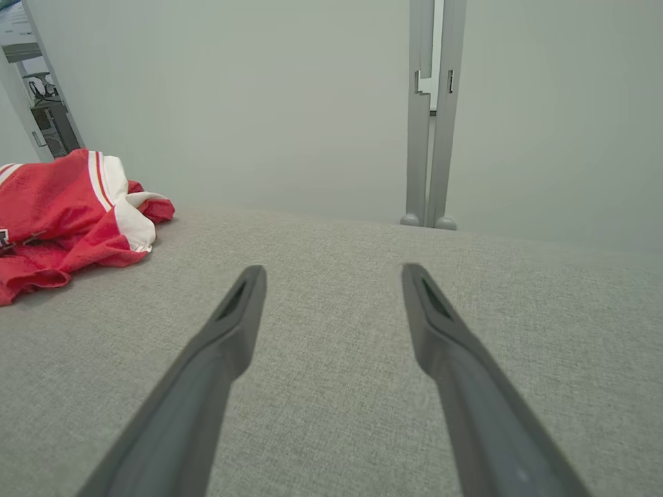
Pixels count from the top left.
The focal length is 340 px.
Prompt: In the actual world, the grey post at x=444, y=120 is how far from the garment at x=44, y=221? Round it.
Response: 58 cm.

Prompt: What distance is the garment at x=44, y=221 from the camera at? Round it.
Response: 34 cm.

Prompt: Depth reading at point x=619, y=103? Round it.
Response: 48 cm.

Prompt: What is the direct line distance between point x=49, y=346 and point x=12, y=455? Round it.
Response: 9 cm.

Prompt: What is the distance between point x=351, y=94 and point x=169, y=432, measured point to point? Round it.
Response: 65 cm.

